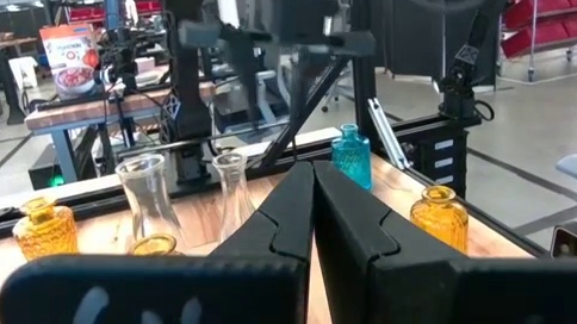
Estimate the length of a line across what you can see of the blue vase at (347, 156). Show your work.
Physical span ≈ 6.2 cm
Endpoints: (331, 158), (368, 155)
Span in pixels = √((368 − 331)² + (158 − 155)²) = 37 px
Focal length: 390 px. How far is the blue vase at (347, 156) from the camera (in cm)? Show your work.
Depth = focal length × physical span ÷ span in pixels = 390 × 6.2 ÷ 37 = 65.4 cm
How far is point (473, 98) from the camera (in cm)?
86.1
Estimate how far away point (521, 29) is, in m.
4.63
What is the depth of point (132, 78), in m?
1.75
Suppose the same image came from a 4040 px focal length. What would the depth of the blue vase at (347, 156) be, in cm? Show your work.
Depth = focal length × physical span ÷ span in pixels = 4040 × 6.2 ÷ 37 = 677.0 cm
